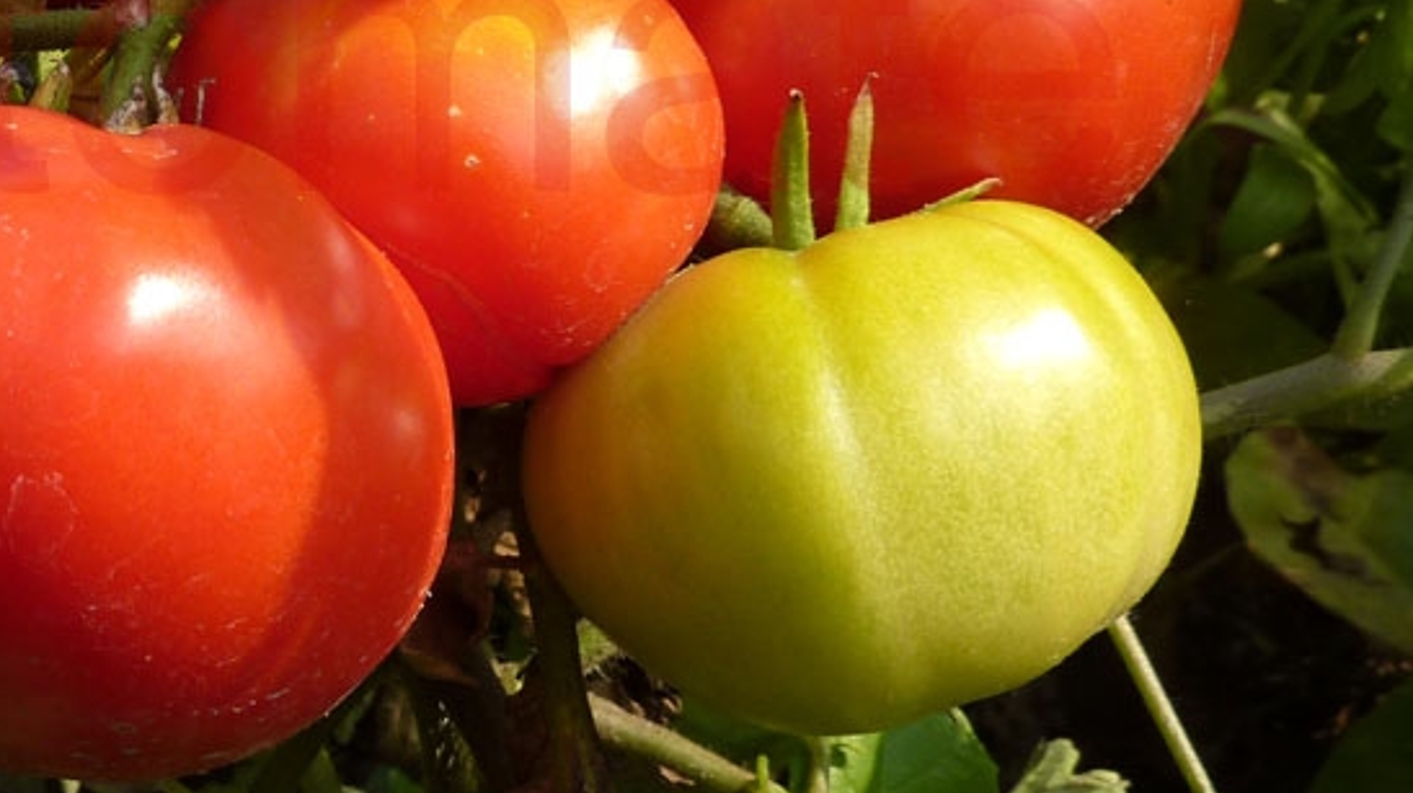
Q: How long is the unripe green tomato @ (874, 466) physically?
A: 7.2 centimeters
